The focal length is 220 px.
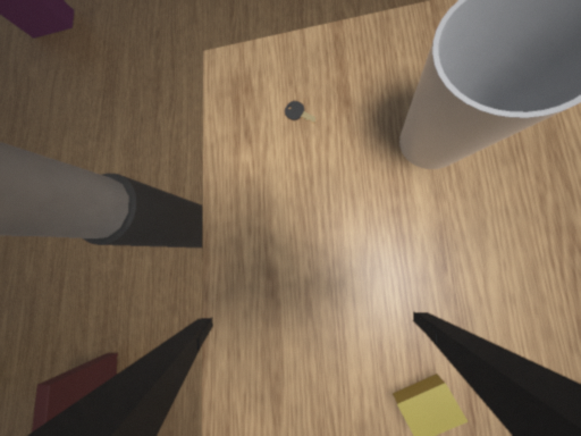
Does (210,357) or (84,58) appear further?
(84,58)

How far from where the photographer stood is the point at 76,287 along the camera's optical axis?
1377 mm

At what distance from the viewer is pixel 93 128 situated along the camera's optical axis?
1.54m

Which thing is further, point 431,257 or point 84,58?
point 84,58

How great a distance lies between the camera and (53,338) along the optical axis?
4.431 feet

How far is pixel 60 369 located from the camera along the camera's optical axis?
1312 mm

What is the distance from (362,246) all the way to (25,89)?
2782mm

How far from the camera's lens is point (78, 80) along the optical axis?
1.64 metres

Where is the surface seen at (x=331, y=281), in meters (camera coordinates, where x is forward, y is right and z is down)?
(0.231, 0.043, 0.065)

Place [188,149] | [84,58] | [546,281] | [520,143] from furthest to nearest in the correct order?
[84,58] → [188,149] → [520,143] → [546,281]

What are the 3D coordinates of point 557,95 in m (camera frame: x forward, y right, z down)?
(0.138, 0.165, -0.075)

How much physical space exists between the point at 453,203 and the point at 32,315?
2225mm

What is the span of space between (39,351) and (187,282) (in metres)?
1.05

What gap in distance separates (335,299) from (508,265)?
0.532 ft

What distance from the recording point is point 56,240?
145.7 centimetres

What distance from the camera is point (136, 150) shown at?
4.768 feet

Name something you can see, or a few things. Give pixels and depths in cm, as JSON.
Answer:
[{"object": "key", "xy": [297, 111], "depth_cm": 26.3}, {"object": "cup", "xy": [494, 74], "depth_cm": 17.8}, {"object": "block", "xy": [429, 407], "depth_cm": 18.8}]

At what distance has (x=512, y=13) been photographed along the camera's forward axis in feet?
0.47
